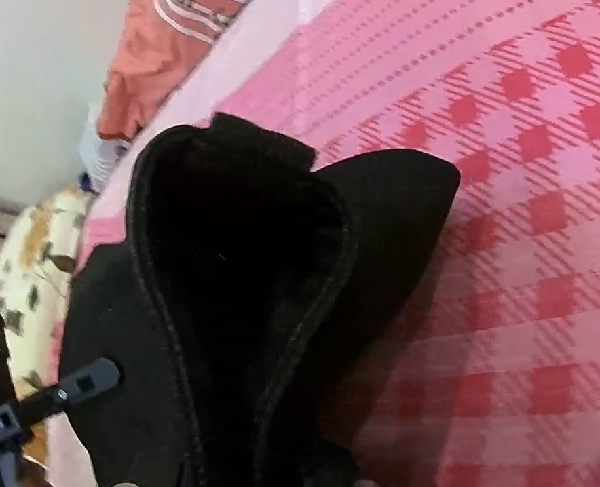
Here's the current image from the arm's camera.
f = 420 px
What's the depth of the floral pillow in this frame? Use cm. Number only. Write "absent" for anything that's not in the picture.
77.5
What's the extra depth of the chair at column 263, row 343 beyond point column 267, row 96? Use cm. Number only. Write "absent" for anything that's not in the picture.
absent
